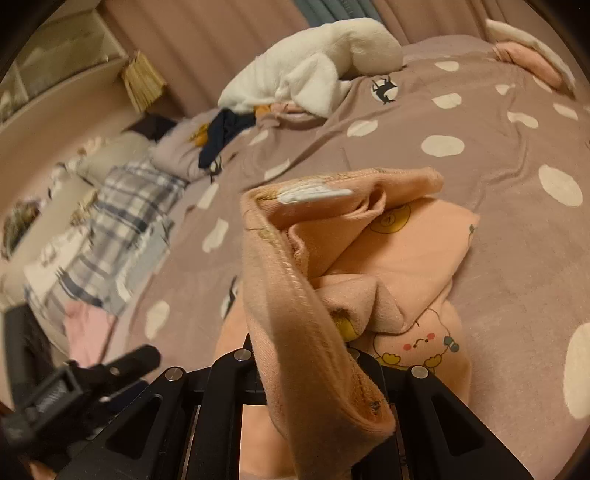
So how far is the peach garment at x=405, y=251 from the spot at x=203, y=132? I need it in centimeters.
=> 84.9 cm
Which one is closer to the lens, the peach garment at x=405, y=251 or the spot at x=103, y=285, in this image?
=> the peach garment at x=405, y=251
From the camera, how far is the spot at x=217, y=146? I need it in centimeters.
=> 62.9 cm
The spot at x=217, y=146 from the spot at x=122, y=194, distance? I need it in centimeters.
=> 37.8 cm
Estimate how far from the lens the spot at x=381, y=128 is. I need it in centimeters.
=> 34.4 cm
